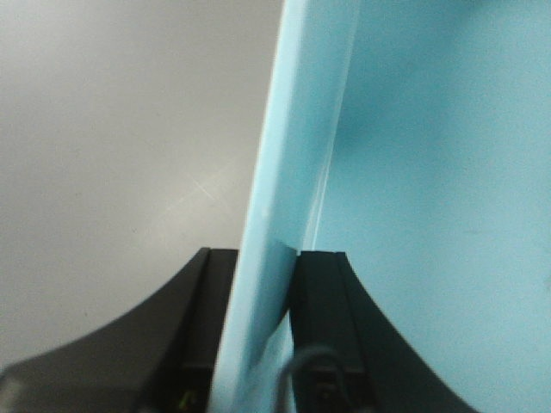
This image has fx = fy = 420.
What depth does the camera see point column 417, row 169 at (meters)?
0.196 meters
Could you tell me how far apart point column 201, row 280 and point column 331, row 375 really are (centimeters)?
3.8 centimeters
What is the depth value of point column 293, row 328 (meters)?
0.100 meters
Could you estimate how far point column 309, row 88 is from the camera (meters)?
0.114 meters
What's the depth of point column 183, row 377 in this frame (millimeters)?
78 millimeters
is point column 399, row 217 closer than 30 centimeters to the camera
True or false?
true
